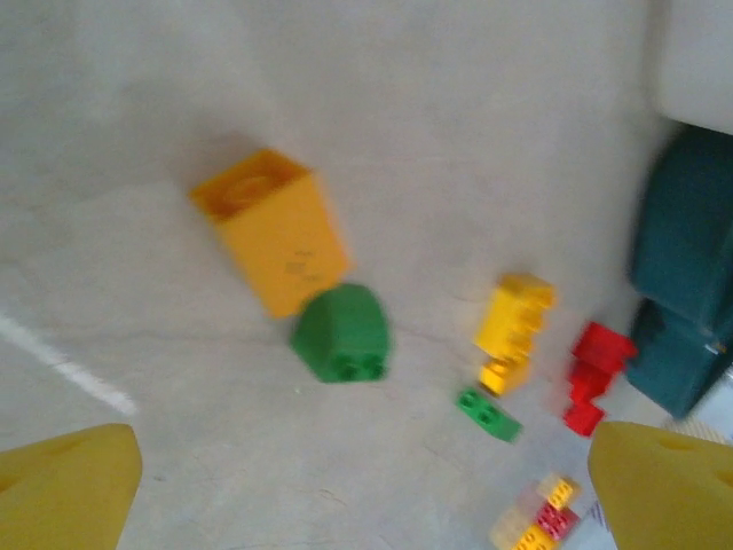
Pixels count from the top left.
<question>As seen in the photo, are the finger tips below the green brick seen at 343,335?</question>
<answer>Yes.</answer>
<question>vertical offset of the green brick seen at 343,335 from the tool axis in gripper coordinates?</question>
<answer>Down: 0.9 in.</answer>
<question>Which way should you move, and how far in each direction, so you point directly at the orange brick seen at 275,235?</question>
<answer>Left: 1.0 in, then up: 1.0 in.</answer>
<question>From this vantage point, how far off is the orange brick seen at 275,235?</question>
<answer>5.1 in.</answer>
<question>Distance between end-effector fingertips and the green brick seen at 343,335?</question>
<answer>3.2 in.</answer>
